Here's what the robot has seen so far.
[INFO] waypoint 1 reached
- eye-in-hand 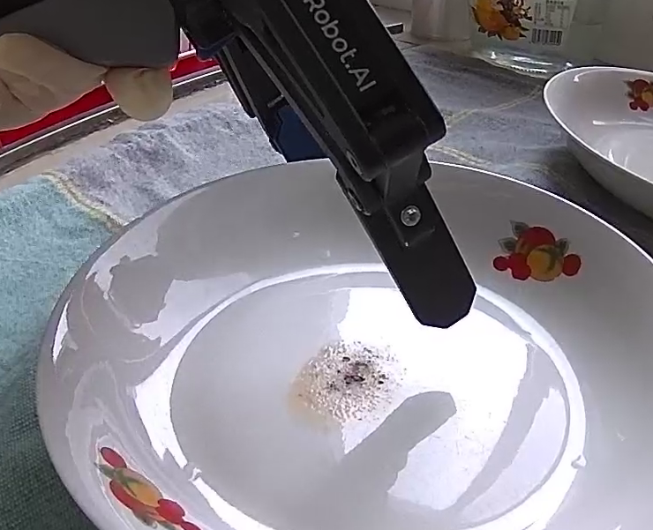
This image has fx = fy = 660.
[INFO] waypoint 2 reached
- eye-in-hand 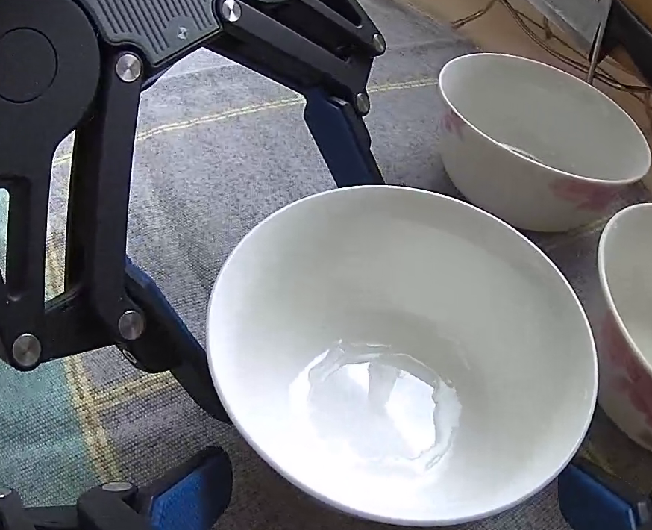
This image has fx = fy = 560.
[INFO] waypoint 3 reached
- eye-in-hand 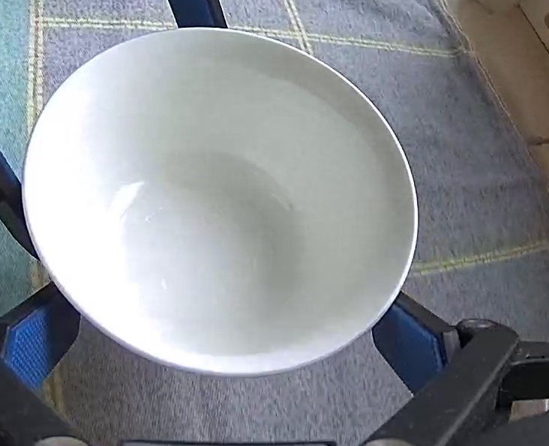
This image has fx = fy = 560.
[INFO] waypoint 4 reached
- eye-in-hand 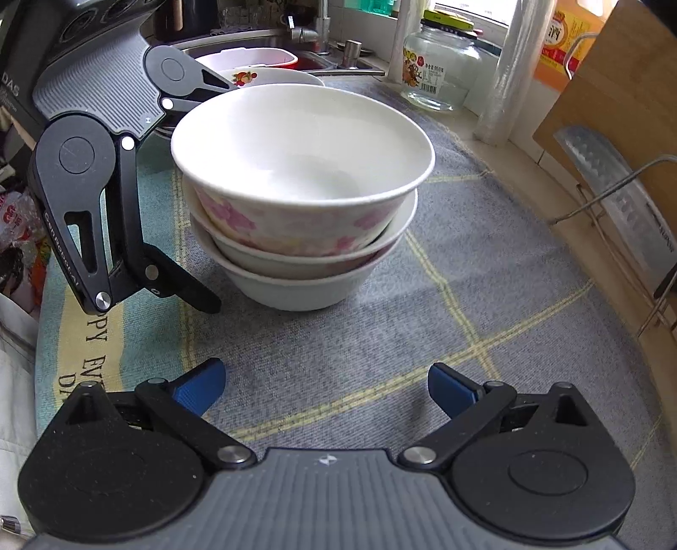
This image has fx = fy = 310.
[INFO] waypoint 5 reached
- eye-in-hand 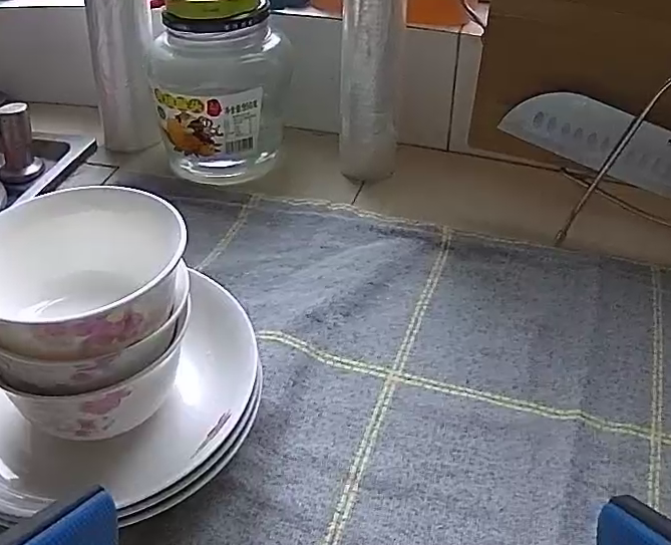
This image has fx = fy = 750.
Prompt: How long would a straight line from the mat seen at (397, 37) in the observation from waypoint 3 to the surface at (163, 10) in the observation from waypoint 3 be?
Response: 16.1 cm.

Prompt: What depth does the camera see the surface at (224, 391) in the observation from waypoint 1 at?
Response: 17.3 cm.

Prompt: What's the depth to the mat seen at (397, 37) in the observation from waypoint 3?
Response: 35.7 cm.

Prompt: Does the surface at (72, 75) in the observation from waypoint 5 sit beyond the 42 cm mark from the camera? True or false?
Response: True.

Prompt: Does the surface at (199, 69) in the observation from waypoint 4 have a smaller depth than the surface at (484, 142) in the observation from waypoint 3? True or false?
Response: True.

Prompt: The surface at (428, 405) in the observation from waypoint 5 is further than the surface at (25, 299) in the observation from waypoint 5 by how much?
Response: 6.7 cm.

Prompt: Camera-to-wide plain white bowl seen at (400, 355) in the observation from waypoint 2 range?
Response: 17.1 cm.

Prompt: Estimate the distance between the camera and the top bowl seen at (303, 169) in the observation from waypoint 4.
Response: 16.5 cm.

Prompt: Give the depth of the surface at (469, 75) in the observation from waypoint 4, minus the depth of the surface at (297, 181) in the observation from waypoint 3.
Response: 15.3 cm.

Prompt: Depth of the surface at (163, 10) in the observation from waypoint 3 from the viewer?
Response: 28.7 cm.

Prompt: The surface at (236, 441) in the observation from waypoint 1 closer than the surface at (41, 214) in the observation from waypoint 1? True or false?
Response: True.

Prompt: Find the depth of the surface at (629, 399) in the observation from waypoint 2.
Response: 15.9 cm.

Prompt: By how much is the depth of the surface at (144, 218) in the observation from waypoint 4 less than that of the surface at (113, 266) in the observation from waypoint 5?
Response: 13.9 cm.

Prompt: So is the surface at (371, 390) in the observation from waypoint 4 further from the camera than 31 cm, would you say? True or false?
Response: False.

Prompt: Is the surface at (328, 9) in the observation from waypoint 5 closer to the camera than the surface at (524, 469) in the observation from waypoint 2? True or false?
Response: False.

